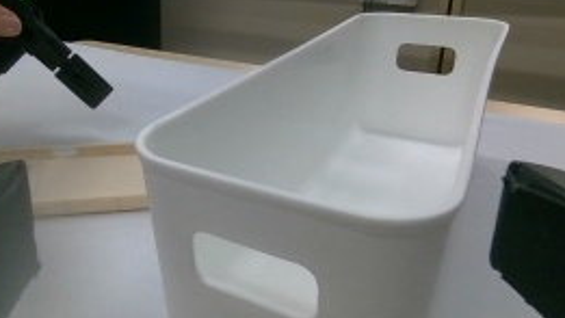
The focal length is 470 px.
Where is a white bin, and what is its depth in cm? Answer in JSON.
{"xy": [306, 169], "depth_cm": 30.2}
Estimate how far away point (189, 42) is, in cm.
190.6
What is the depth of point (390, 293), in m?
0.12
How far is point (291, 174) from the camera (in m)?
0.28
